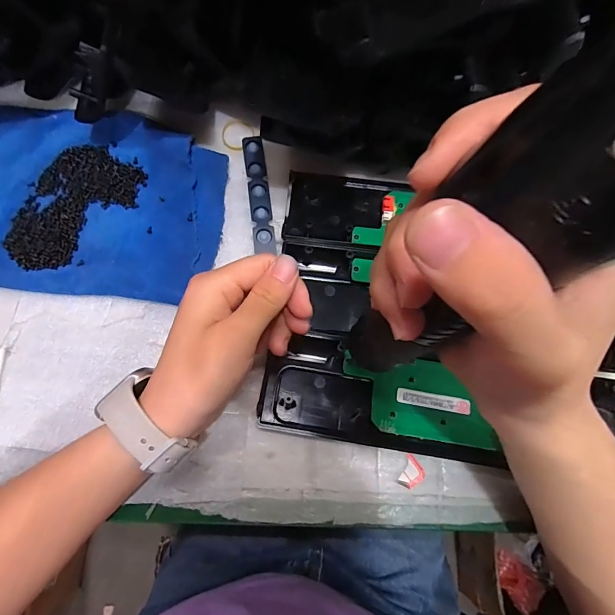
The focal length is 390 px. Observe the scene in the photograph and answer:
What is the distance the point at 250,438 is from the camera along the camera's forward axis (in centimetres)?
26.2

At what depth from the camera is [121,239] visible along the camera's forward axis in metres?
0.299

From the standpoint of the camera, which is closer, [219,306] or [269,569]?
[219,306]

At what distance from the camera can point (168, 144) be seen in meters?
0.318

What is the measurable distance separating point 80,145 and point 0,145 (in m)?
0.070

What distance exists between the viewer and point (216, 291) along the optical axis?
0.675ft

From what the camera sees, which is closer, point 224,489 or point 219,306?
point 219,306

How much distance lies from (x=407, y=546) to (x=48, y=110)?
53.2cm

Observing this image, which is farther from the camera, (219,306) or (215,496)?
(215,496)

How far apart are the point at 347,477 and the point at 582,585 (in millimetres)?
131

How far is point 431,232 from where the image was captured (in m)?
0.099

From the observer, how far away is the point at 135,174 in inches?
12.42

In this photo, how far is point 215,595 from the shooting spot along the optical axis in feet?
1.130

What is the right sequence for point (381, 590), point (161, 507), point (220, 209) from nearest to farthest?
point (161, 507) < point (220, 209) < point (381, 590)

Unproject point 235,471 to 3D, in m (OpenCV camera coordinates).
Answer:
(-0.051, 0.113, 0.255)

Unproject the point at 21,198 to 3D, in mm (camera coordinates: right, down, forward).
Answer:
(-236, -89, 302)

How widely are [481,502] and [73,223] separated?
36.7cm

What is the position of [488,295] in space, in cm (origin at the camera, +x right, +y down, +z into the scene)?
(4.3, -0.3, 9.8)

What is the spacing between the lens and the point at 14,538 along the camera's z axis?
19.0 cm

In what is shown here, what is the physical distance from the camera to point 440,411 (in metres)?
0.266

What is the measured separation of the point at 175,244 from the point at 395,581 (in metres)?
0.375

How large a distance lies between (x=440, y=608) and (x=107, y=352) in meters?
0.406

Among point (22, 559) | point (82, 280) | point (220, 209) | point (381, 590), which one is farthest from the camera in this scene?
point (381, 590)
